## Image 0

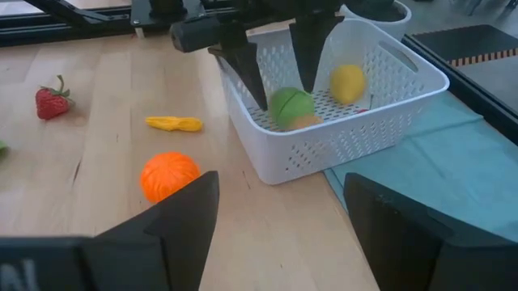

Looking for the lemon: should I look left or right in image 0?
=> Right
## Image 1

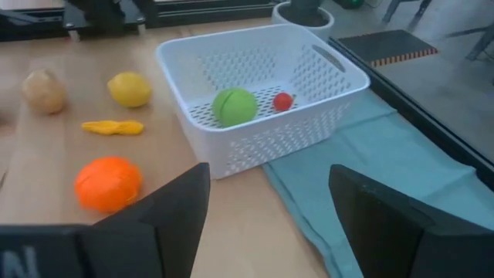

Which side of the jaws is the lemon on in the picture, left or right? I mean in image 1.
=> Left
